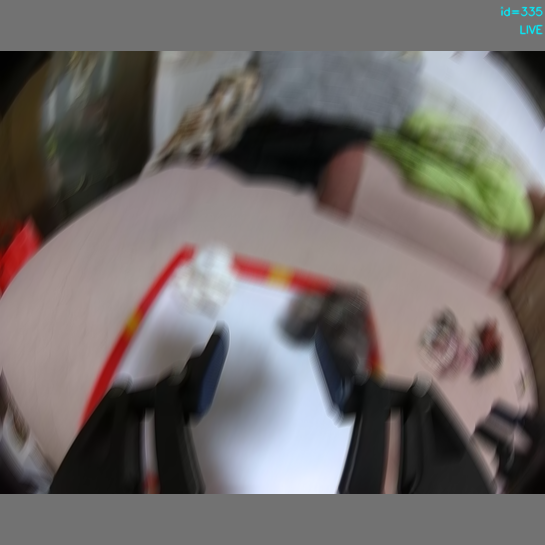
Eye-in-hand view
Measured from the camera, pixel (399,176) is 45.1 centimetres away.
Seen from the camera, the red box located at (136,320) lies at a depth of 18.4 centimetres.
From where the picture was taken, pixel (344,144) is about 49.0 centimetres away.
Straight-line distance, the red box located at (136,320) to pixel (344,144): 63.8 centimetres.
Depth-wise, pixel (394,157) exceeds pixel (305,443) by 30.5 centimetres.
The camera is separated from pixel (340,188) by 50.8 centimetres.
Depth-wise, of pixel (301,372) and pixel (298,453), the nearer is pixel (298,453).
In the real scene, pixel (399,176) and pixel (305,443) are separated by 62.0 centimetres, point to point.
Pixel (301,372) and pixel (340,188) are 48.4 centimetres apart.
